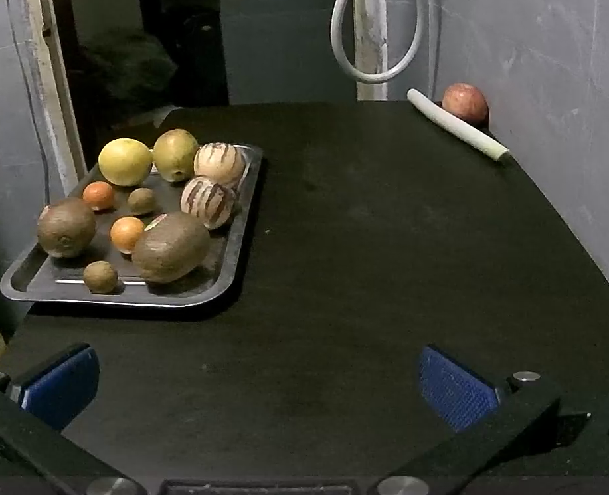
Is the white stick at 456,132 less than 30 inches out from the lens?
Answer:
Yes.
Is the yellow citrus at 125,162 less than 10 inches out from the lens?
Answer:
No.
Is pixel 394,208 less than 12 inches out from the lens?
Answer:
No.
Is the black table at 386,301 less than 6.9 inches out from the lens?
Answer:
No.
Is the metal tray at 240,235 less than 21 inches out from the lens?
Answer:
Yes.
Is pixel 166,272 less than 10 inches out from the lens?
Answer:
No.
